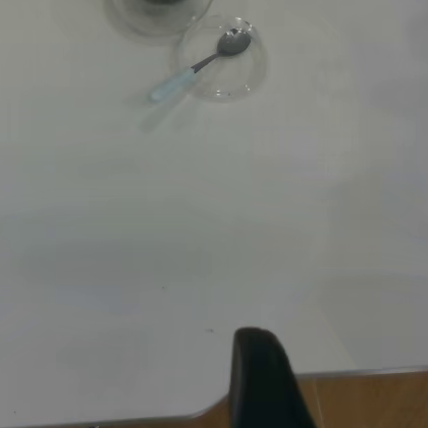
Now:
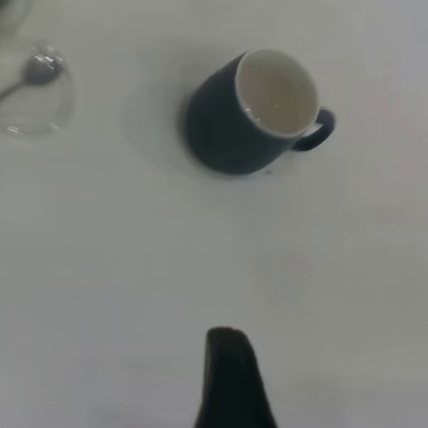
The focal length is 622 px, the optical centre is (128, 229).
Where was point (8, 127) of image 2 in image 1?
[211, 93]
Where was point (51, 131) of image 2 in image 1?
[249, 90]
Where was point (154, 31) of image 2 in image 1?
out of view
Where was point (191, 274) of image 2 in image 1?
[416, 197]
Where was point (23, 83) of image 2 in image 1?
[219, 54]
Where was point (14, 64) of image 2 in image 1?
[208, 43]
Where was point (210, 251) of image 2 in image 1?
out of view
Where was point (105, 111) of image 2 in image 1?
[297, 65]
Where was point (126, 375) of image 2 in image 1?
[364, 296]
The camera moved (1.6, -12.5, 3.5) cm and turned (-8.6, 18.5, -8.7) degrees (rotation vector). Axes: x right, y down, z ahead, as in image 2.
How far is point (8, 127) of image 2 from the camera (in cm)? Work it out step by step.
In image 1: (211, 93)
Lens distortion: small
Without the rotation = (211, 93) rotated by (8.6, -18.5, 8.7) degrees = (36, -11)
Disparity in y = -11 - 127 = -138 px
Pixels from centre = -11 - 229 = -240 px
Depth = (focal length * move down - pixels from centre * move ahead) / disparity = (622 * (-12.5) - (-240) * 3.5) / (-138) = (-7775 - (-840)) / (-138) = -6935 / (-138) = 50.3 cm
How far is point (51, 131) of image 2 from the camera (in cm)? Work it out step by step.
In image 1: (249, 90)
Lens distortion: small
Without the rotation = (249, 90) rotated by (8.6, -18.5, 8.7) degrees = (75, -4)
Disparity in y = -4 - 131 = -135 px
Pixels from centre = -4 - 229 = -233 px
Depth = (focal length * move down - pixels from centre * move ahead) / disparity = (622 * (-12.5) - (-233) * 3.5) / (-135) = (-7775 - (-815.5)) / (-135) = -6959.5 / (-135) = 51.6 cm
